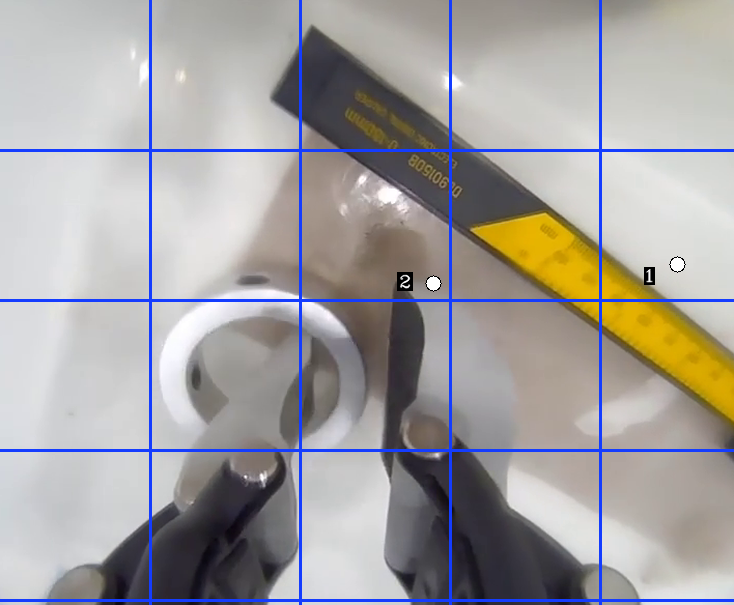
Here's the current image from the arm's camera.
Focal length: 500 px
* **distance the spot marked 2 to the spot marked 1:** 6.4 centimetres
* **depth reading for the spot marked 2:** 12.5 centimetres
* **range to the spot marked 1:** 12.9 centimetres
